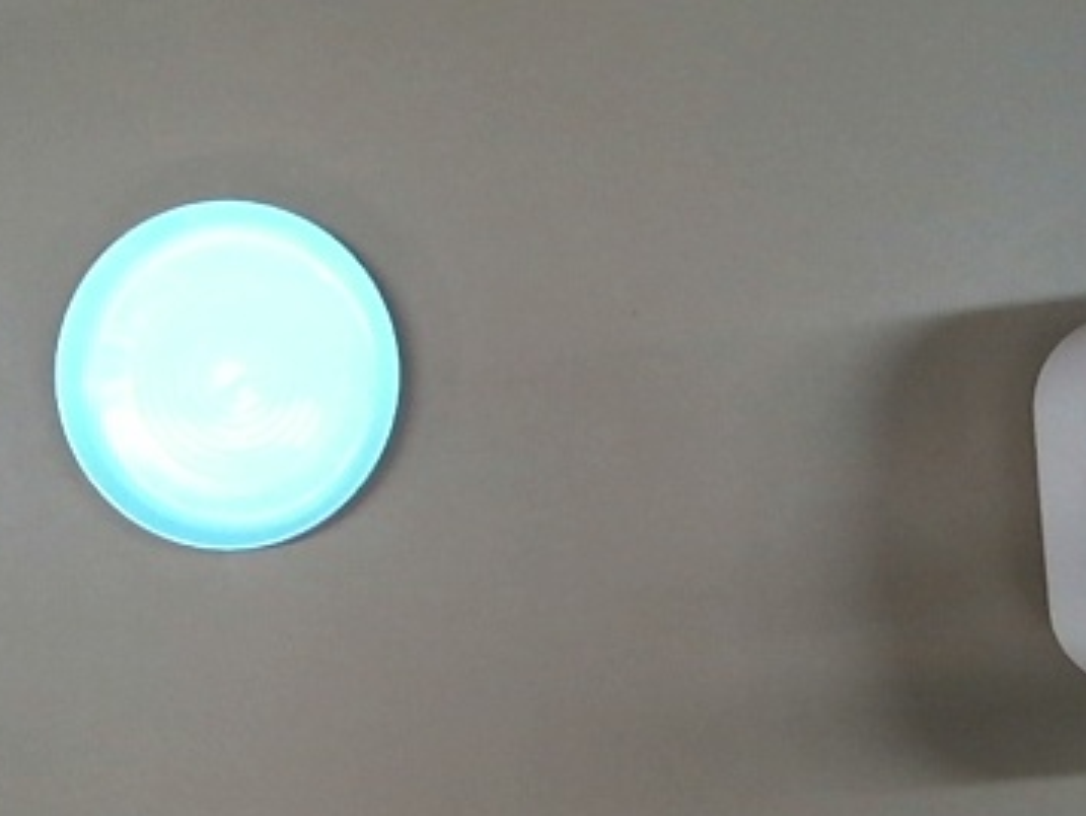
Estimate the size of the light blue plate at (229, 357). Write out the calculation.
Actual span ≈ 18.5 cm
Opposite edges: (106, 252), (351, 498)
Span in the image = √((351 - 106)² + (498 - 252)²) = 347 px
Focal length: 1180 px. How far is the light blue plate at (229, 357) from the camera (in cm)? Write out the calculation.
Depth = focal length × actual span / span in the image = 1180 × 18.5 / 347 = 62.9 cm
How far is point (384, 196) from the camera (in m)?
0.639
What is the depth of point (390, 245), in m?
0.640
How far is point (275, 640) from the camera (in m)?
0.654
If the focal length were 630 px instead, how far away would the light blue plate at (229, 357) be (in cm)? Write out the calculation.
Depth = focal length × actual span / span in the image = 630 × 18.5 / 347 = 33.6 cm
